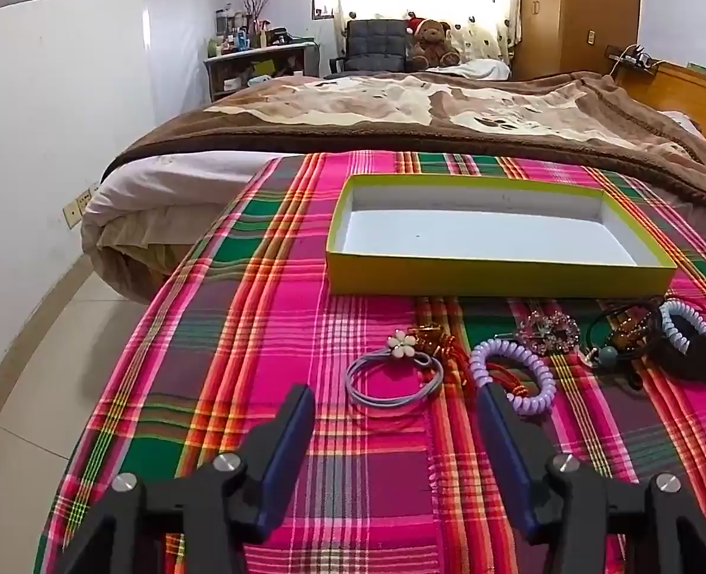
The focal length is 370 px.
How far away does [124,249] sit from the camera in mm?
680

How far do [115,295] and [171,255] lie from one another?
646 mm

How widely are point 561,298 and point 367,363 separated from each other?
0.15 m

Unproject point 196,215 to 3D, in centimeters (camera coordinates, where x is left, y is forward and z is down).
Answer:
(30.1, 64.7, -13.6)

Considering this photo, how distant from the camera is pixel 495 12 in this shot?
6.493ft

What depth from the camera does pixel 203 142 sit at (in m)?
0.66

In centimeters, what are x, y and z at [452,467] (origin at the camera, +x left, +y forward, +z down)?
(-4.5, 15.3, 8.5)

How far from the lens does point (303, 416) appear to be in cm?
10.4

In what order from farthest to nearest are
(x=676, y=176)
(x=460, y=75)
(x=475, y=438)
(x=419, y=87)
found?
(x=460, y=75) > (x=419, y=87) > (x=676, y=176) > (x=475, y=438)

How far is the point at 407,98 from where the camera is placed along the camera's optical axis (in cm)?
113.1

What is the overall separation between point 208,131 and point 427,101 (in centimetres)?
81.7

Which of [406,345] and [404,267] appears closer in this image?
[406,345]

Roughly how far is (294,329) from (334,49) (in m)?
2.77

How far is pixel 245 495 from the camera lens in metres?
0.07

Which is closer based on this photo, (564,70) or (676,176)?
(676,176)

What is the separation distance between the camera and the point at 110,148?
1.34m

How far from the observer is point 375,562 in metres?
0.12

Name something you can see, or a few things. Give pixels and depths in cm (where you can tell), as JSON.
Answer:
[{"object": "purple coil bracelet", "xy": [539, 370]}, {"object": "brown blanket", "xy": [459, 119]}, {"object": "plaid cloth", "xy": [339, 483], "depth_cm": 15.3}, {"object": "crystal brooch", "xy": [549, 331], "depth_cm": 20.7}, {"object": "pale blue coil bracelet", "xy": [683, 324]}, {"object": "empty yellow box", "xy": [494, 277], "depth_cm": 23.2}]
